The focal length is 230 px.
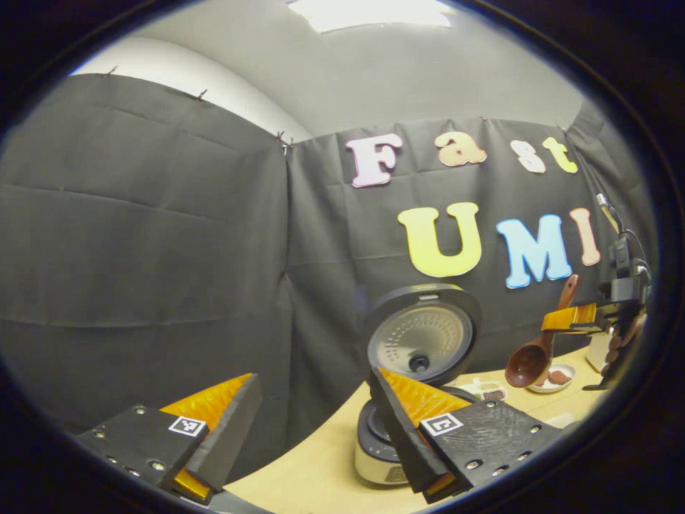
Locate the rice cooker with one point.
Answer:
(375, 450)

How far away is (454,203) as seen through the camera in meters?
0.90

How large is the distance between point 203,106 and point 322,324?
4.385ft

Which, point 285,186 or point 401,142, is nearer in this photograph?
point 401,142

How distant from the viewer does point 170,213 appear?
1.927 ft

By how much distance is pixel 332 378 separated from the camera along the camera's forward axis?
90.5cm

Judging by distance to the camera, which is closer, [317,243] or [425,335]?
[425,335]

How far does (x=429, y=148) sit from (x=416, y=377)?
3.751 ft

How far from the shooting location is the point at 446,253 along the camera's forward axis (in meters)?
0.87

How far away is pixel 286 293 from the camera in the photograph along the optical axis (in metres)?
1.03

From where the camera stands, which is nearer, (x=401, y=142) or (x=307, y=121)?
(x=401, y=142)

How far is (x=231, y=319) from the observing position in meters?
0.73

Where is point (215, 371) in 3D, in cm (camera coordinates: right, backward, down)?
(-42.5, -60.0, 45.4)

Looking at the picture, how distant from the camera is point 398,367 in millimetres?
402

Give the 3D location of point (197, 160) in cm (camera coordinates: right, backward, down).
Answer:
(-57.0, -70.0, -45.0)

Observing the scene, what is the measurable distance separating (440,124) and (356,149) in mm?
552

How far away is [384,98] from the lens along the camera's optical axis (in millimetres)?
2141

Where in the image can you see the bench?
(315,471)

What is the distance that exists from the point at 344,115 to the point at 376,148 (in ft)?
6.88
